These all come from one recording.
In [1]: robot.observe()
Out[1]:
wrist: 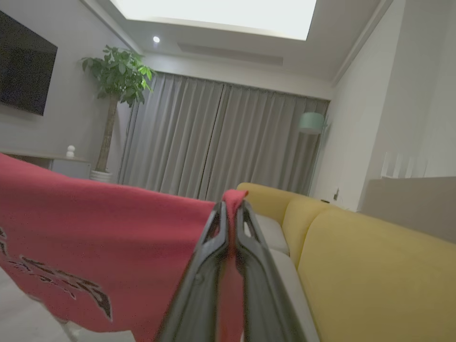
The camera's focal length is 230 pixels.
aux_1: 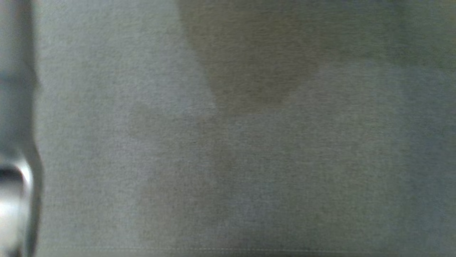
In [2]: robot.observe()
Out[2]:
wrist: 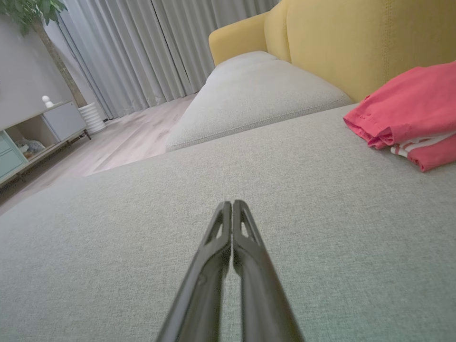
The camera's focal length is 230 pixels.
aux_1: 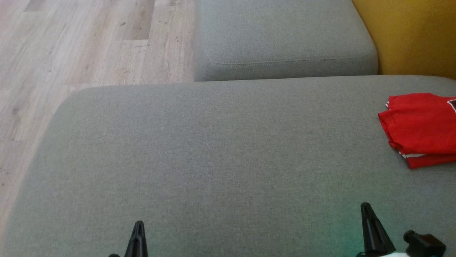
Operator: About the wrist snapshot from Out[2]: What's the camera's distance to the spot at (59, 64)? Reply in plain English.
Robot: I'd estimate 2.92 m.
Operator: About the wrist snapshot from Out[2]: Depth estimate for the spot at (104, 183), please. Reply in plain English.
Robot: It's roughly 0.44 m from the lens.
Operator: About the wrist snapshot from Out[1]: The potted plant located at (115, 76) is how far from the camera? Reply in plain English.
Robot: It's about 2.93 m away.
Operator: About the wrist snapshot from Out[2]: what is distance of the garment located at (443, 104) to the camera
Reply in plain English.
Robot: Roughly 0.24 m.
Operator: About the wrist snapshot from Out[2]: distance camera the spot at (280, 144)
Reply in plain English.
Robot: About 0.35 m from the camera.
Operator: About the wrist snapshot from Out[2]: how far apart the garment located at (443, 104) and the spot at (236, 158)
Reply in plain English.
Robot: ~0.25 m
